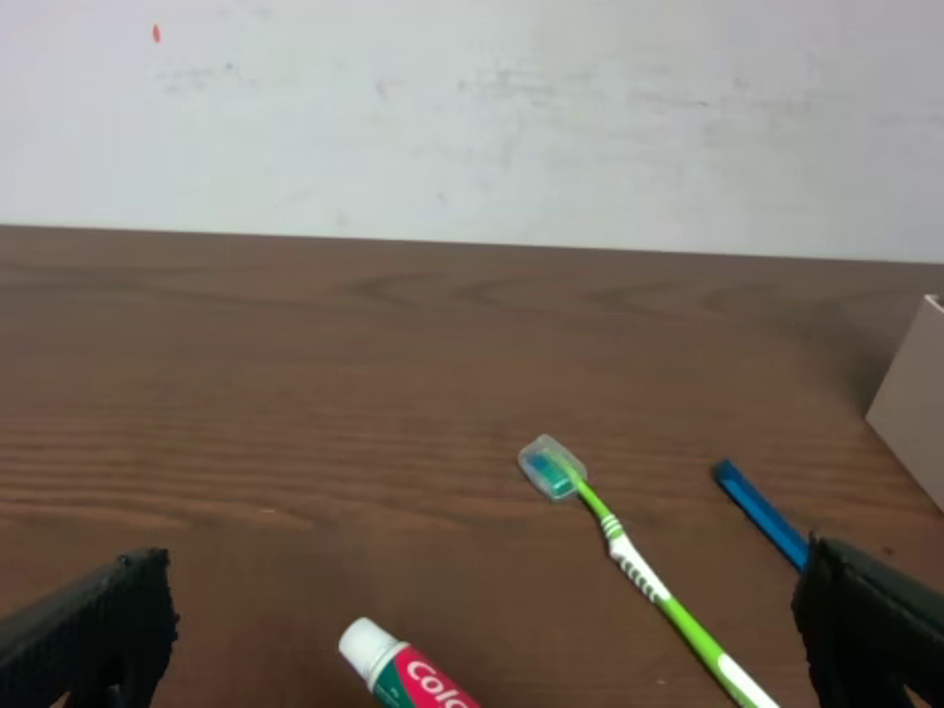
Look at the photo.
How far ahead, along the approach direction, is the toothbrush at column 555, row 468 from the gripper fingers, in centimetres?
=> 21.3
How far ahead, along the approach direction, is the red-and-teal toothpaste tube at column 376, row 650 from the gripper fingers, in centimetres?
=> 9.7
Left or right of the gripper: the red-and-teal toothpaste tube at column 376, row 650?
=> left
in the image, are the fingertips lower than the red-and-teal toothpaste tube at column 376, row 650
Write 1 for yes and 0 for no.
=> 0
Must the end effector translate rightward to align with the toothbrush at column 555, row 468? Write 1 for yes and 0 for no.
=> 1
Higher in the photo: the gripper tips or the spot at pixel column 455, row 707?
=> the gripper tips
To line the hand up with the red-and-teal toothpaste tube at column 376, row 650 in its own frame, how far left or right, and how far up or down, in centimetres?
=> left: 3.5, down: 13.6
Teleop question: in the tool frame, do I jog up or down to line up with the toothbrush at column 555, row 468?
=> down
